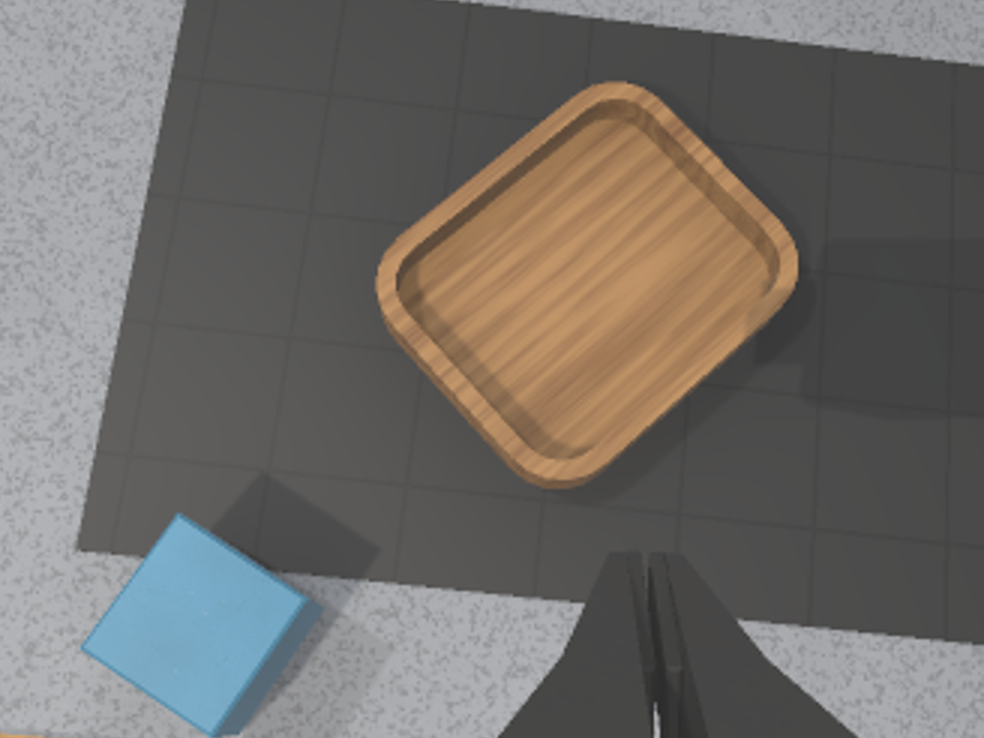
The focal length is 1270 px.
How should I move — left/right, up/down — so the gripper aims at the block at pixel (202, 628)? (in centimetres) 11.0 centimeters to the left and 7.9 centimeters down.
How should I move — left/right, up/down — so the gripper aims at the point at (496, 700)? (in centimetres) 3.3 centimeters to the left and 12.0 centimeters down.
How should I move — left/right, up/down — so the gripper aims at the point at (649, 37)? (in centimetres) 1.6 centimeters to the right and 7.7 centimeters up.
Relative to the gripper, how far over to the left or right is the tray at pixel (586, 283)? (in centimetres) Probably 0.6 centimeters to the left.
